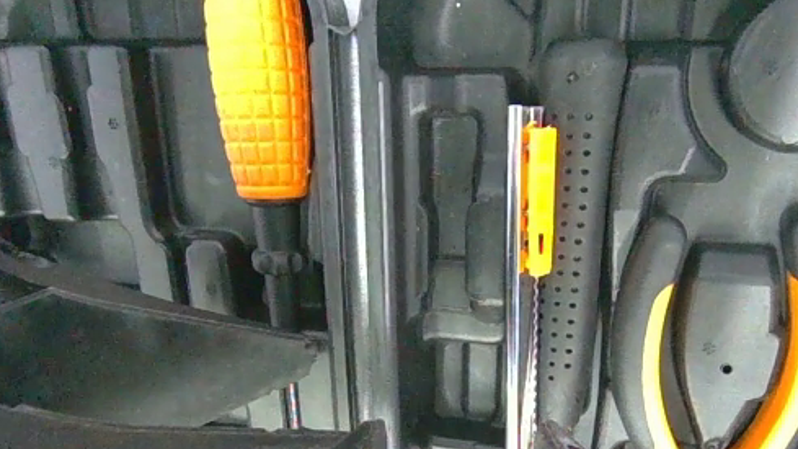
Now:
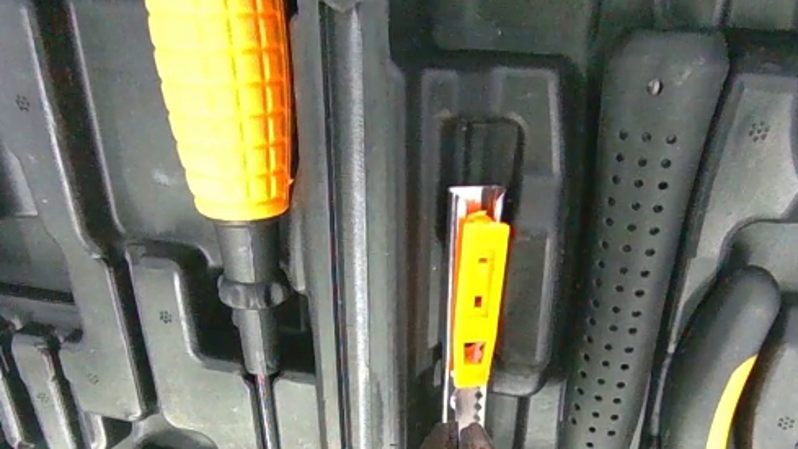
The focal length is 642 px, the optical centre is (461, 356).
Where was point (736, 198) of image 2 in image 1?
[645, 162]
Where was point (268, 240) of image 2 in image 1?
[291, 219]
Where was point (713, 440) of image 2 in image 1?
[648, 361]
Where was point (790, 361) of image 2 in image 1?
[705, 294]
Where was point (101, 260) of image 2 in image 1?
[162, 244]
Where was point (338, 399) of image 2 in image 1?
[344, 345]
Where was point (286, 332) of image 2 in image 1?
[304, 305]
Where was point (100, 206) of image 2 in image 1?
[163, 204]
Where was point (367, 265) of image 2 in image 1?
[366, 229]
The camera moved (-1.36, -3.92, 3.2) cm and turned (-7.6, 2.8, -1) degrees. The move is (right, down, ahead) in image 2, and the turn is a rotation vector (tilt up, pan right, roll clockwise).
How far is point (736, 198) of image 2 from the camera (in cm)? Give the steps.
Match in image 1: (645, 162)
Lens distortion: small
With the camera's turn undone = (645, 162) rotated by (7.6, -2.8, 1) degrees = (624, 71)
Shift in y = 71 - 198 = -127 px
Pixels from centre = 71 - 356 = -285 px
Depth = (focal length × move down - pixels from centre × move ahead) / shift = (642 × (-3.92) - (-285) × 3.2) / (-127) = (-2516.64 - (-912)) / (-127) = -1604.64 / (-127) = 12.6 cm
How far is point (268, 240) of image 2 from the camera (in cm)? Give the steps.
Match in image 1: (291, 219)
Lens distortion: small
With the camera's turn undone = (291, 219) rotated by (7.6, -2.8, 1) degrees = (253, 121)
Shift in y = 121 - 240 = -119 px
Pixels from centre = 121 - 356 = -235 px
Depth = (focal length × move down - pixels from centre × move ahead) / shift = (642 × (-3.92) - (-235) × 3.2) / (-119) = (-2516.64 - (-752)) / (-119) = -1764.64 / (-119) = 14.8 cm
